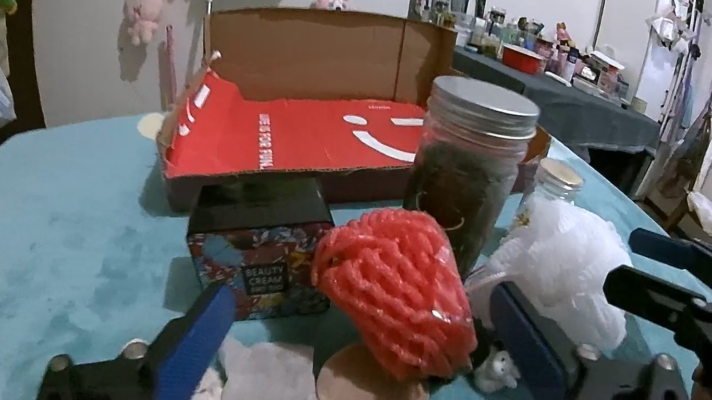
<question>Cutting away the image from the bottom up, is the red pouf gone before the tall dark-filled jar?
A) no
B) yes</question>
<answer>B)</answer>
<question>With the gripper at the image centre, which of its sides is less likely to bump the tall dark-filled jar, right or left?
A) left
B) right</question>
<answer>A)</answer>
